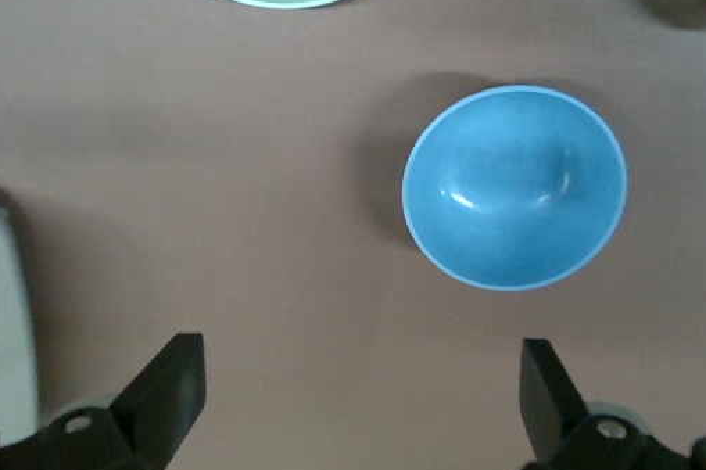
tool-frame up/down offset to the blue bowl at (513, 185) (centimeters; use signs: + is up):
2.9
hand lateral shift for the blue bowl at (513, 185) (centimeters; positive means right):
9.1
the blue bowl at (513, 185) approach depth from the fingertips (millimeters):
211
